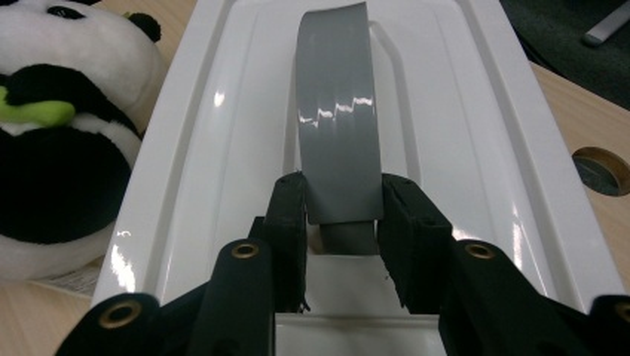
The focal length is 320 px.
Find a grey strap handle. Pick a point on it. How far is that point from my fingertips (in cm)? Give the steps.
Where the fingertips would meet: pixel (340, 196), depth ≈ 11.2 cm
Grey strap handle: pixel (338, 126), depth ≈ 10.2 cm
Forward = object depth - fingertip depth = 10.2 - 11.2 = -1.0 cm
Right of the fingertips ≈ -0.1 cm
Down from the fingertips ≈ -2.3 cm
Straight-line distance = sqrt(forward^2 + right^2 + down^2) = sqrt((-1.0)^2 + (-0.1)^2 + (-2.3)^2) = 2.5 cm
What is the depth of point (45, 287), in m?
0.226
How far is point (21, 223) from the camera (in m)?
0.172
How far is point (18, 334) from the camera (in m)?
0.219
